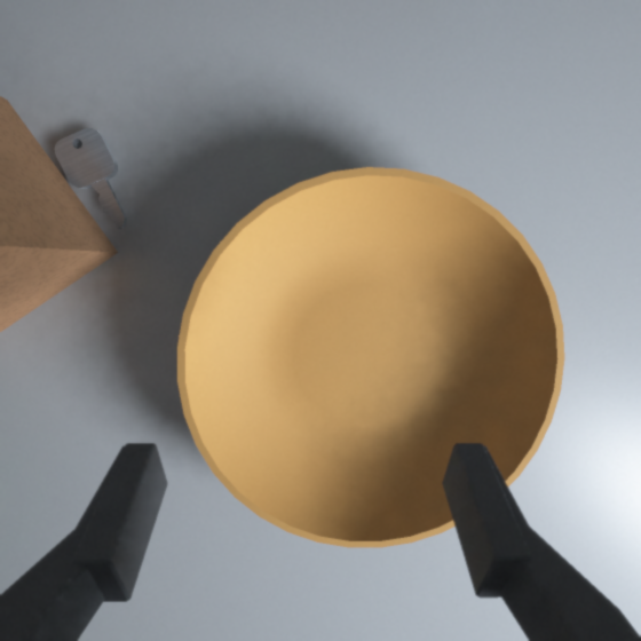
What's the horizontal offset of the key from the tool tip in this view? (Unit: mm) Close to 91 mm left.
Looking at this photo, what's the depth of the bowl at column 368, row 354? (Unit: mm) The bowl sits about 191 mm away.
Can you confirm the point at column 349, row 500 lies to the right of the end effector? Yep.
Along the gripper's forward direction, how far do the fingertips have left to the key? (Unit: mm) Around 113 mm forward.
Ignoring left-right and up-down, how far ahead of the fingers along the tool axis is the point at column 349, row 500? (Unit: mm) 40 mm or so.
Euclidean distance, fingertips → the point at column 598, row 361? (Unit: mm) approx 167 mm
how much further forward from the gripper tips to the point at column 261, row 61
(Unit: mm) Around 138 mm forward.
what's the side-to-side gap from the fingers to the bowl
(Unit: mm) 27 mm right, more or less.
